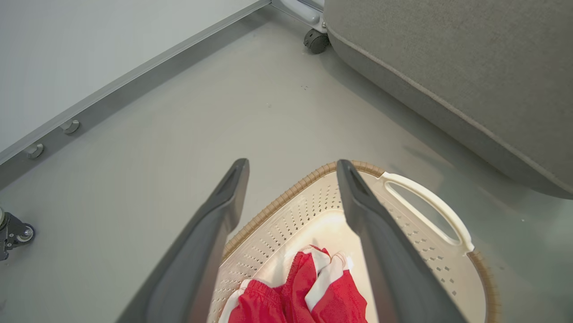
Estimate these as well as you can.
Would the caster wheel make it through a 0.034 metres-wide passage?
no
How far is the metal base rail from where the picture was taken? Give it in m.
0.449 metres
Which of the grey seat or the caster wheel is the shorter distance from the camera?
the grey seat
